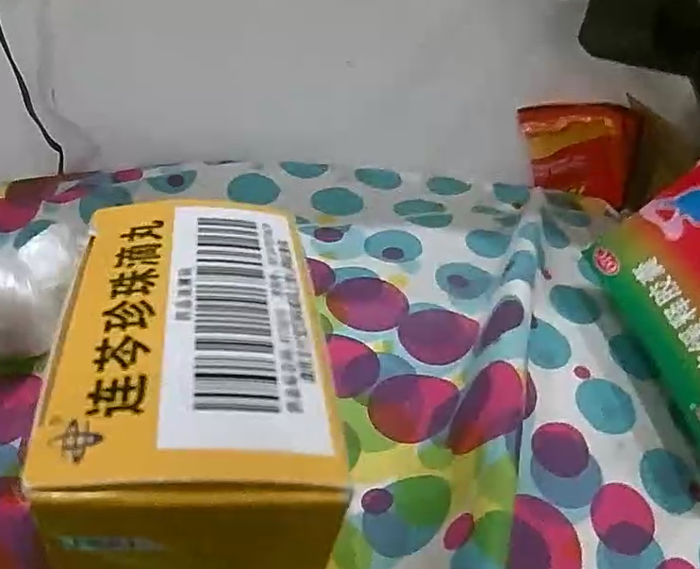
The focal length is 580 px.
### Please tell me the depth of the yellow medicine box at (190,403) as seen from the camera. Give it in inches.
The depth is 2.0 in.

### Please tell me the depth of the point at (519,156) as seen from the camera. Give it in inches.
The depth is 12.2 in.

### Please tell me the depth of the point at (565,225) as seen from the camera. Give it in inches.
The depth is 11.1 in.

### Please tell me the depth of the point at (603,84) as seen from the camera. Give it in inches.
The depth is 11.3 in.

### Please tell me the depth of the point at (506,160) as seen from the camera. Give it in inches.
The depth is 12.2 in.

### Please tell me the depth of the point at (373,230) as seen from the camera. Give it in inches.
The depth is 9.9 in.

